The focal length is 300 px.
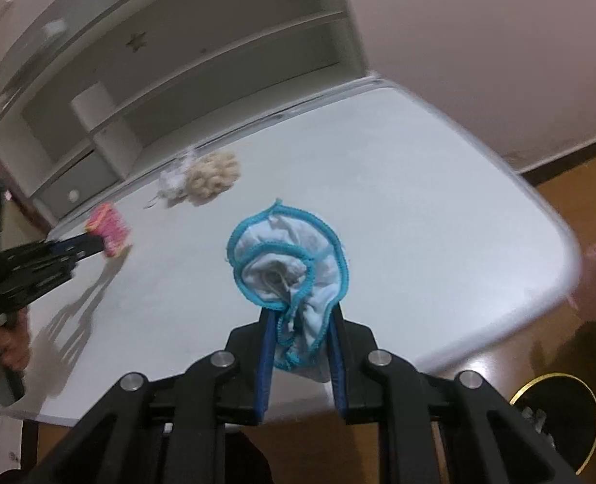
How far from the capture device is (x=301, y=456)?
63.4cm

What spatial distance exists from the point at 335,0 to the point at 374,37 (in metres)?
0.230

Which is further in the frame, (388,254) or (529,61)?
(529,61)

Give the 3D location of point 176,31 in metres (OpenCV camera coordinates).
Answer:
(-0.240, -0.409, 0.437)

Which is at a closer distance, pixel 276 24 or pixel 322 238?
pixel 322 238

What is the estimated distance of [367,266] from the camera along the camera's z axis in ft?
0.657

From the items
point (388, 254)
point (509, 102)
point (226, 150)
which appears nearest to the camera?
point (388, 254)

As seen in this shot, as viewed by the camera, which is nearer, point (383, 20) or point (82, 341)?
point (82, 341)

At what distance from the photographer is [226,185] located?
0.334 meters

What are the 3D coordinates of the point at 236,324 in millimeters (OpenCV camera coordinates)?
(-45, 60, 206)

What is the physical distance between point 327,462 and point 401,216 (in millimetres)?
698

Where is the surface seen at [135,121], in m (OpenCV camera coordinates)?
(-0.363, -0.263, 0.549)

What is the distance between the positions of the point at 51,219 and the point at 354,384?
0.748 metres

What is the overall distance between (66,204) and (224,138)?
417 mm

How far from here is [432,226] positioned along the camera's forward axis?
201mm

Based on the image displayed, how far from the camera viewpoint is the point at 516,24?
484 mm

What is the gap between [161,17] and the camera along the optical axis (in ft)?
1.340

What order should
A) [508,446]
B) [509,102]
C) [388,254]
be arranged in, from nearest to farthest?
[508,446], [388,254], [509,102]

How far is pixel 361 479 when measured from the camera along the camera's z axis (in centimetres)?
54.2

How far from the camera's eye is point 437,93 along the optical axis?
638 millimetres

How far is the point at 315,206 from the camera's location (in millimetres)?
260

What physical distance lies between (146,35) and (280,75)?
0.298m

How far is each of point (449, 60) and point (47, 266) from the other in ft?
2.802
